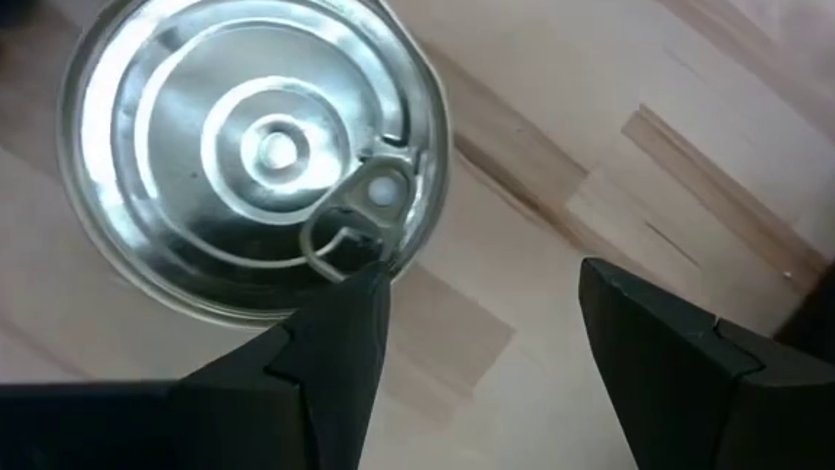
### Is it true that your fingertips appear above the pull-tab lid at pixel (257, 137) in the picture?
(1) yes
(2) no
(2) no

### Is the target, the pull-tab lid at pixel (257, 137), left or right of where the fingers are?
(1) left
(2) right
(1) left

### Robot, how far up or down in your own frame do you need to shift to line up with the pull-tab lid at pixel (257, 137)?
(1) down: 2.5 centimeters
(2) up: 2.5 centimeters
(2) up: 2.5 centimeters

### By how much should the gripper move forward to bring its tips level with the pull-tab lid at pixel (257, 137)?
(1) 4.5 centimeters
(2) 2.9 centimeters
(1) 4.5 centimeters

